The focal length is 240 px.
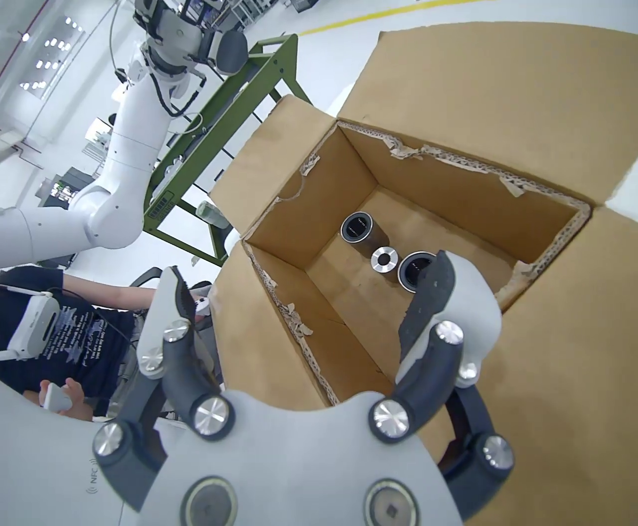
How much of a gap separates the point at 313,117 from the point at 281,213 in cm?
15.3

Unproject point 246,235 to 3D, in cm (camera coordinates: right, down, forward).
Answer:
(-9.6, -3.1, 36.7)

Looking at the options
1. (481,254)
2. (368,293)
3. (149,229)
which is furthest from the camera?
(149,229)

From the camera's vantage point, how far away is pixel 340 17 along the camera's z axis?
7.637ft

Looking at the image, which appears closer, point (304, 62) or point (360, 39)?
point (360, 39)

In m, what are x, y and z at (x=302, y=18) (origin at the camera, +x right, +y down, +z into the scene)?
(-0.072, -3.193, 2.957)

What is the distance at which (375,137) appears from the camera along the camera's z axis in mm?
278

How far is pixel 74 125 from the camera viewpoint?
4.127 meters

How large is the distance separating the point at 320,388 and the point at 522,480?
142 mm

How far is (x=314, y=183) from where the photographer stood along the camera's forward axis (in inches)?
14.55

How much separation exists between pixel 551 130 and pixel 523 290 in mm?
118

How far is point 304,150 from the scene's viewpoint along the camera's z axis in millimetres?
344

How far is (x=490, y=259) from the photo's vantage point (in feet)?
0.928

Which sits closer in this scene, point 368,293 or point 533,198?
point 533,198

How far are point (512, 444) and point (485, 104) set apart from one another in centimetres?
24.9

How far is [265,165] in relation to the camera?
14.61 inches

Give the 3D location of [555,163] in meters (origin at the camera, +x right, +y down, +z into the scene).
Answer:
(0.171, -0.064, 0.146)

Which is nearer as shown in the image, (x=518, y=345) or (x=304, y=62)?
(x=518, y=345)

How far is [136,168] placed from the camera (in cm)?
41.1

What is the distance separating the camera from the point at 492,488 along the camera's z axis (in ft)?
0.167

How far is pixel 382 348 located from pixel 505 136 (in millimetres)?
277

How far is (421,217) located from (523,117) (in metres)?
0.204

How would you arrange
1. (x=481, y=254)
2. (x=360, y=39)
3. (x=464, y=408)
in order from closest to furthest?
1. (x=464, y=408)
2. (x=481, y=254)
3. (x=360, y=39)
